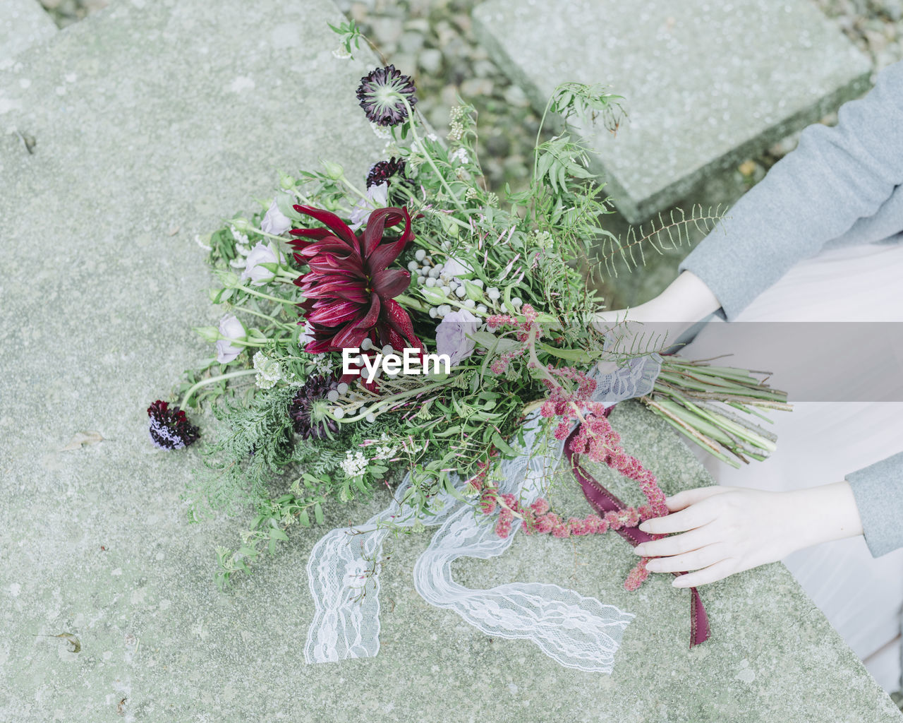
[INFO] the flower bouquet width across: 18.1 inches
